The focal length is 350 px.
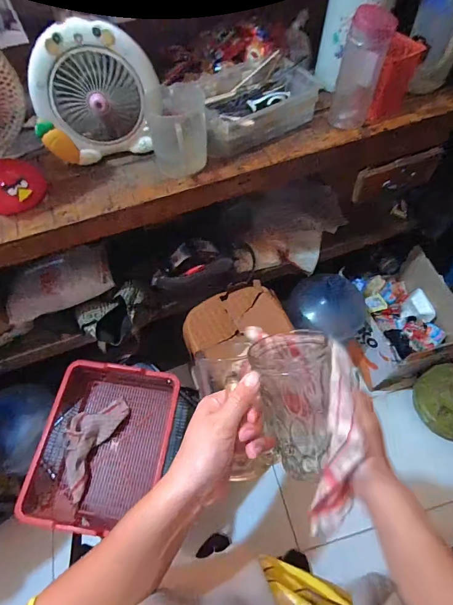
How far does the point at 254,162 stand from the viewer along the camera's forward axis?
81.4 cm

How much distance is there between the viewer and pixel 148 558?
0.856ft

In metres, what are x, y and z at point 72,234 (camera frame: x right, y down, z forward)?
(-0.331, -0.146, 0.755)

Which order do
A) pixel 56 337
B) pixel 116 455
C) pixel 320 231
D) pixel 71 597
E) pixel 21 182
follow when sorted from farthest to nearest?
1. pixel 320 231
2. pixel 56 337
3. pixel 116 455
4. pixel 21 182
5. pixel 71 597

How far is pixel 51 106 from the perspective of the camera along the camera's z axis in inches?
27.85

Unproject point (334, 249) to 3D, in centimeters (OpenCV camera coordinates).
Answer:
(40.1, -19.5, 130.4)

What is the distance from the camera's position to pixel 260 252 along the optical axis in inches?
45.80

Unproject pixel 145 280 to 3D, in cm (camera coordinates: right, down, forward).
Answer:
(-25.8, -7.0, 111.9)

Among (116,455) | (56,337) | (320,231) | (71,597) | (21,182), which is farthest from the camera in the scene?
(320,231)

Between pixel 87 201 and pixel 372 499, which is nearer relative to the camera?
pixel 372 499

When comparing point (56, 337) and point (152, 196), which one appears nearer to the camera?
point (152, 196)

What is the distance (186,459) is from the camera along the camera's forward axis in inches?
11.04

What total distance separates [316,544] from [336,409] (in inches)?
44.39

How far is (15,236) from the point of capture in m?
0.723

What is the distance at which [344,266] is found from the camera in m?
1.344

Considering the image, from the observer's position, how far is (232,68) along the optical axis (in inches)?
34.87

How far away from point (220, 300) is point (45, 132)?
59.7 centimetres

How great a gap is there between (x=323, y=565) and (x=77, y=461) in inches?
33.50

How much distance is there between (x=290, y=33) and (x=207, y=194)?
0.493m

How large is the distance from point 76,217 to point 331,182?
85.2 centimetres

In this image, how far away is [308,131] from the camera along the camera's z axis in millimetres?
871

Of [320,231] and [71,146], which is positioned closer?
[71,146]

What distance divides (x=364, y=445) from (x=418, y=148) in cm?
110.3
